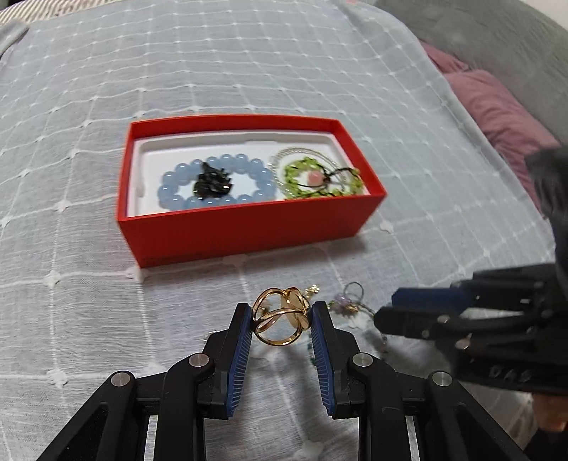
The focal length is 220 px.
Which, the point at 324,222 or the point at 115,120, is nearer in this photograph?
the point at 324,222

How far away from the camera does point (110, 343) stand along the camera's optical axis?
126 mm

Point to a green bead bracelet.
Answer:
[321,179]

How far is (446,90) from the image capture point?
468 millimetres

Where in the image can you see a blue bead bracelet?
[262, 176]

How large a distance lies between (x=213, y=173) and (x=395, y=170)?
0.788ft

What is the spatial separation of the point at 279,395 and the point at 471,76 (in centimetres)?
103.8

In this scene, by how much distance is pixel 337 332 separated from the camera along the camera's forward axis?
96mm

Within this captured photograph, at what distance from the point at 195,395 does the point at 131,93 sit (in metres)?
0.385

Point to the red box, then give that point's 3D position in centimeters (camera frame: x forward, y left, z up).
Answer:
(249, 231), at (16.6, 2.2, 0.4)

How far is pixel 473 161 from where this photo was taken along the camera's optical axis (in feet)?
1.302

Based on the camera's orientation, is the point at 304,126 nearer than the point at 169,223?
No

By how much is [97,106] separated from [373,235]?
1.246 ft

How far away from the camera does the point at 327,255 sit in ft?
0.678

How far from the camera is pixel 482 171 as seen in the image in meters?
0.384

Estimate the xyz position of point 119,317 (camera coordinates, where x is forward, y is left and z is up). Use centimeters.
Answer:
(13.8, 10.6, -5.1)

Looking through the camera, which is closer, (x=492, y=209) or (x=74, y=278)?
(x=74, y=278)

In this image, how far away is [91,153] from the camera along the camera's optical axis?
0.205 m

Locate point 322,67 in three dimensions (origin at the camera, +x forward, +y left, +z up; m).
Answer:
(0.492, -0.086, 0.385)

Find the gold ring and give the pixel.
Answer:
[280, 321]

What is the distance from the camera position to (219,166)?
174mm
